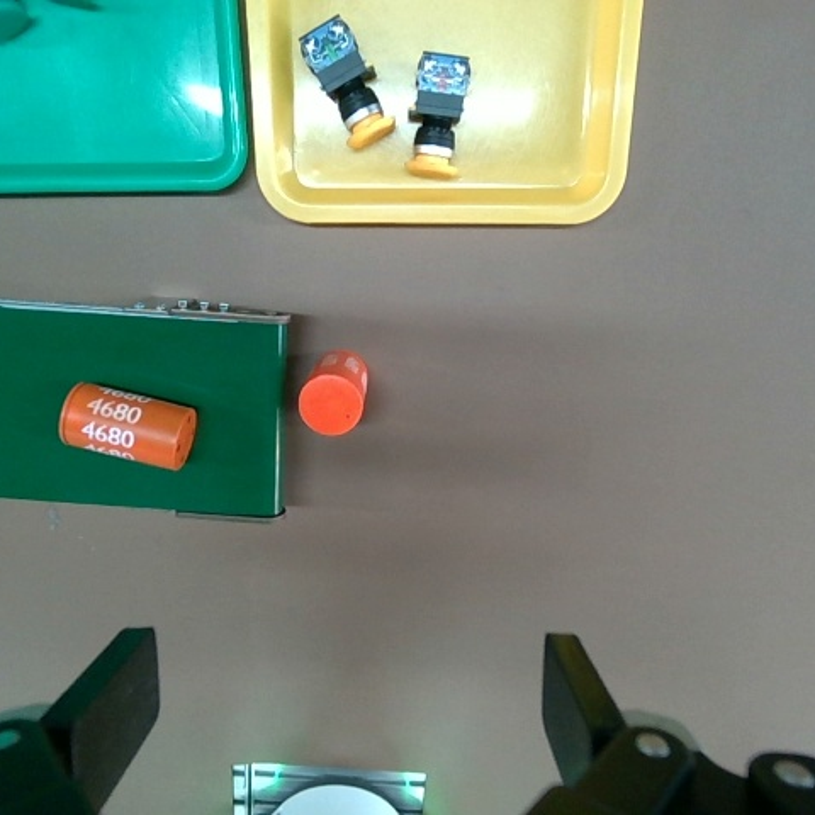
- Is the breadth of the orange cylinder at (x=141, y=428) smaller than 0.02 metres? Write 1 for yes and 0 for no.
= 0
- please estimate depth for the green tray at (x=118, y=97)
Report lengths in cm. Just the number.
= 47.8
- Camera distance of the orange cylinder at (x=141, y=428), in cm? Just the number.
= 45.8
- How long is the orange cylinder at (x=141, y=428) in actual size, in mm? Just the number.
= 92
